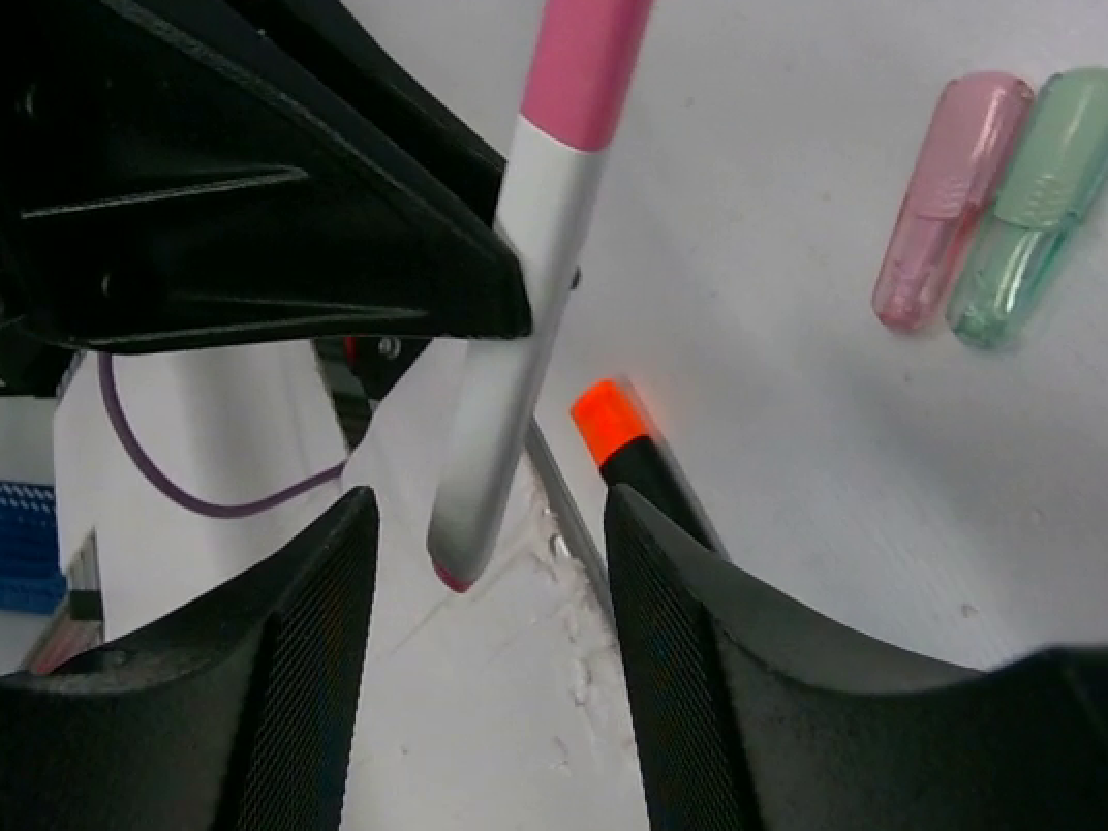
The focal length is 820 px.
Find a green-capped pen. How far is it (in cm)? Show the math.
Location: (1088, 110)
Opposite edges: (1000, 186), (1078, 224)
Apparent span = sqrt((1078 - 1000)**2 + (224 - 186)**2) = 87 px
Physical span ~ 2.5 cm
Distance from the camera = focal length * physical span / apparent span = 820 * 2.5 / 87 = 23.6 cm
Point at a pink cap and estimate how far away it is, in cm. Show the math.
Location: (982, 110)
Opposite edges: (901, 329), (995, 73)
Apparent span = sqrt((995 - 901)**2 + (329 - 73)**2) = 273 px
Physical span ~ 8.7 cm
Distance from the camera = focal length * physical span / apparent span = 820 * 8.7 / 273 = 26.1 cm
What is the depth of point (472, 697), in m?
0.379
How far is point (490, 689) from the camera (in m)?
0.371
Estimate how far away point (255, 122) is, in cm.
10.9
